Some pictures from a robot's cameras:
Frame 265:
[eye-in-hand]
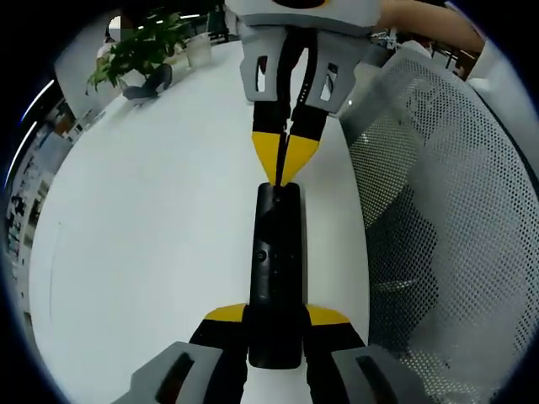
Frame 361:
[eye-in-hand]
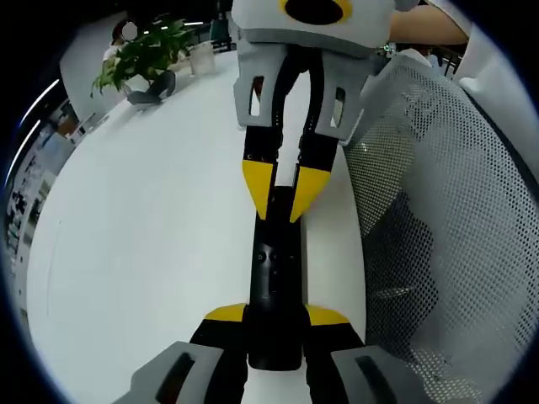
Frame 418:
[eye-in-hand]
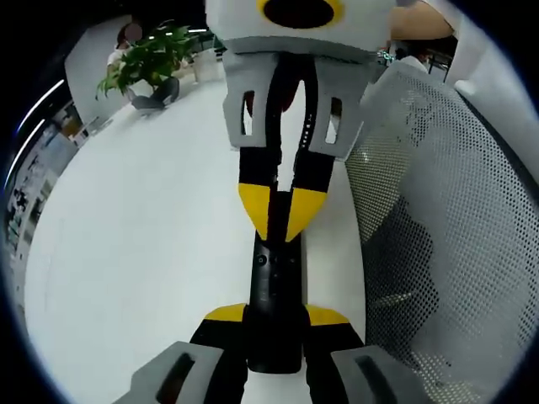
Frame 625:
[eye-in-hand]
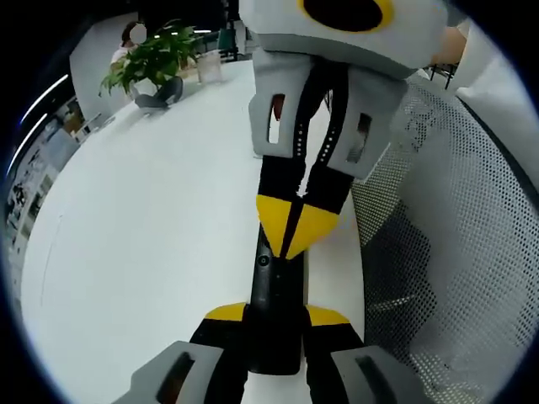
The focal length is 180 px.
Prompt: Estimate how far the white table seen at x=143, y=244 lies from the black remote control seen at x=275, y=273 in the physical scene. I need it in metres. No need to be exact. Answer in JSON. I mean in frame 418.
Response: {"result_m": 0.15}

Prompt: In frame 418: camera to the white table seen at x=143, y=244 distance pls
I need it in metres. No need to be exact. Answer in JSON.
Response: {"result_m": 0.16}

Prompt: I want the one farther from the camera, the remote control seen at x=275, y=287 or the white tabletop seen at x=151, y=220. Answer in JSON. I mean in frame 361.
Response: {"result": "white tabletop"}

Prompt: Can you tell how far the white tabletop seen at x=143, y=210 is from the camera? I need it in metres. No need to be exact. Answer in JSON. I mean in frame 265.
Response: {"result_m": 0.17}

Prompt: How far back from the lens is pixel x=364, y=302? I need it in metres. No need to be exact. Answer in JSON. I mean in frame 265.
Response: {"result_m": 0.13}

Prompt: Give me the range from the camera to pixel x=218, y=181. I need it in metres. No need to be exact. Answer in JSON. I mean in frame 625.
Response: {"result_m": 0.21}

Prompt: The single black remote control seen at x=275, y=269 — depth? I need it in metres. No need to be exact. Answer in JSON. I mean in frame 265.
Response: {"result_m": 0.12}

